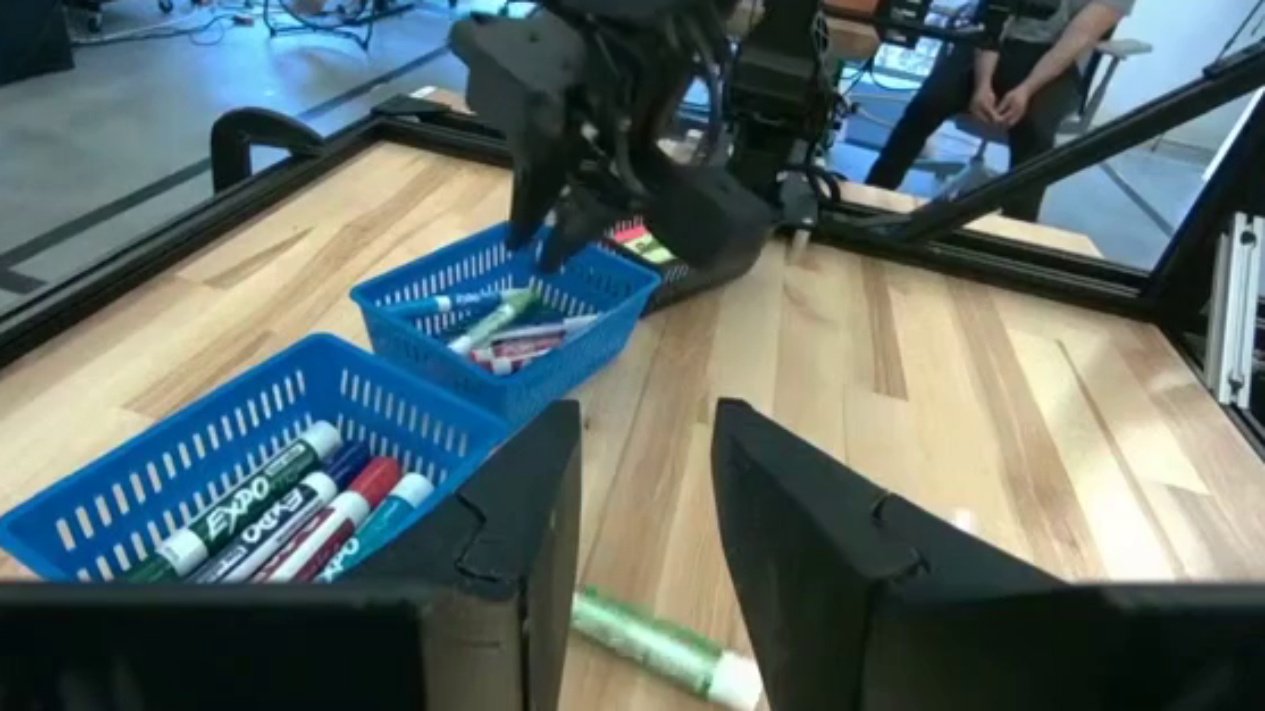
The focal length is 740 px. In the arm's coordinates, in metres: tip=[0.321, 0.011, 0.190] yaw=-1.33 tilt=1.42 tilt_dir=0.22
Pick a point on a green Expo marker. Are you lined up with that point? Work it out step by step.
Green Expo marker: at (187, 548)
Spot straight below the gripper: below the image
Gap right in the image ≈ -0.151 m
Gap up in the image ≈ 0.122 m
Image right, in the arm's axes = (cos(yaw), sin(yaw)) = (cos(-1.33), sin(-1.33)) = (0.238, -0.971)
Image up, in the arm's axes = (-sin(yaw), cos(yaw)) = (0.971, 0.238)
Move = gap right × image right + gap up × image up = -0.151 × (0.238, -0.971) + 0.122 × (0.971, 0.238) = (0.083, 0.176) m
Goal = tip + move = (0.321, 0.011) + (0.083, 0.176) = (0.404, 0.187) m
Length of the move = √(0.083² + 0.176²) = 0.195 m
Lined up (within 0.02 m)? 0.195 ≥ 0.02, so no
